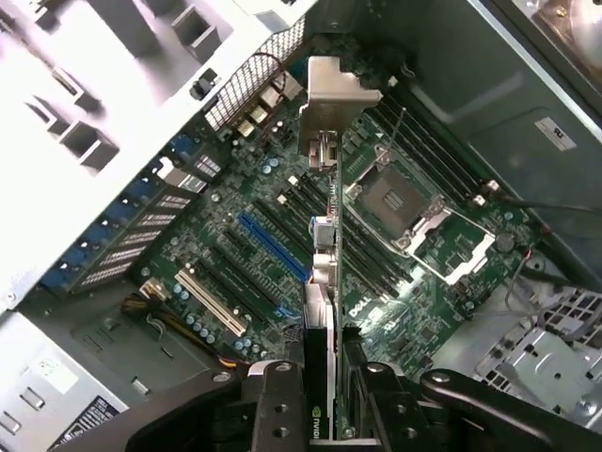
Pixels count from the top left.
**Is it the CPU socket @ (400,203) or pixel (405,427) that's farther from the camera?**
the CPU socket @ (400,203)

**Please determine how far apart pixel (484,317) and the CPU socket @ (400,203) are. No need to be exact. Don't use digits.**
sixteen centimetres

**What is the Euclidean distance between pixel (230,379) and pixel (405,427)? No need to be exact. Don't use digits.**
five centimetres

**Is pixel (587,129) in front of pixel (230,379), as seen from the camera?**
no

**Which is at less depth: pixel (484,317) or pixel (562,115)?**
pixel (562,115)

